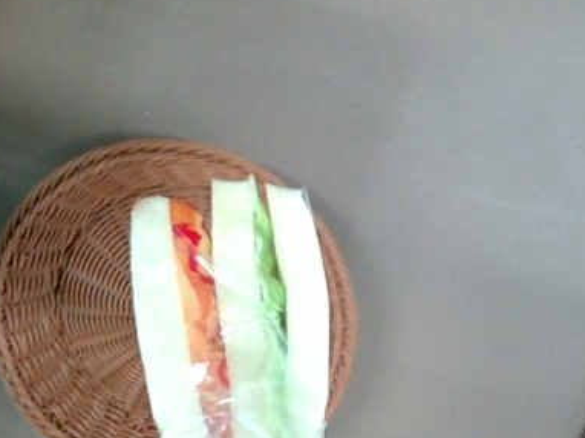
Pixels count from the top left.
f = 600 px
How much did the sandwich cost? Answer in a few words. Can't tell from the photo.
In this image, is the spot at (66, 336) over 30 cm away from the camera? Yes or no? Yes
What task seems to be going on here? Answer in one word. Pick-and-place
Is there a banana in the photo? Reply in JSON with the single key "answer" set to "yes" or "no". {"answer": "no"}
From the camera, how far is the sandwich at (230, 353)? 13.4 cm
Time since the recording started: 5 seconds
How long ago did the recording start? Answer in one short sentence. The recording started 5 seconds ago.
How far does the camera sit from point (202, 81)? 49.1 cm
